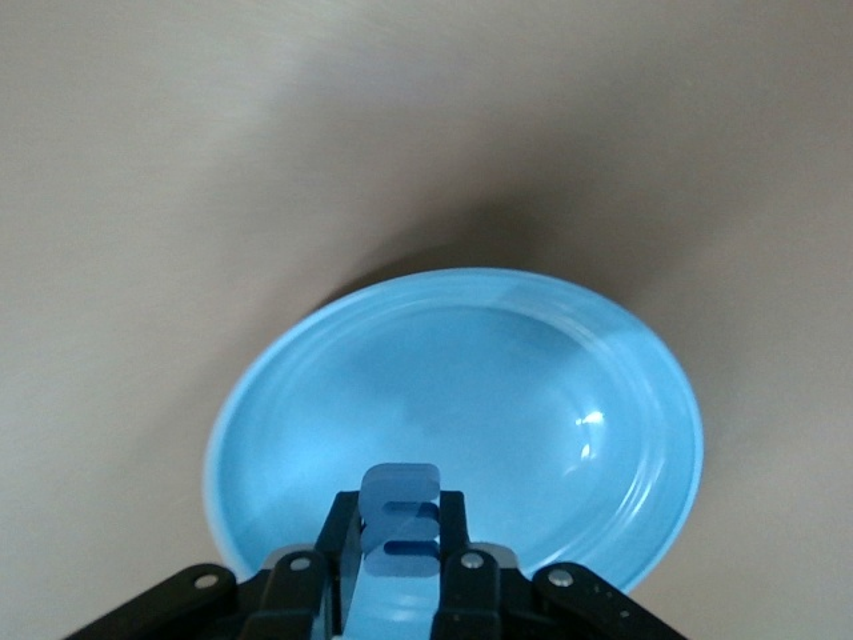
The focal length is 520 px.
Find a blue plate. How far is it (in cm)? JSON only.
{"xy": [552, 410], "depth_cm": 21.6}
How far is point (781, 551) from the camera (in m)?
0.269
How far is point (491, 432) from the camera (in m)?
0.219
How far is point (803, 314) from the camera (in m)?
0.214
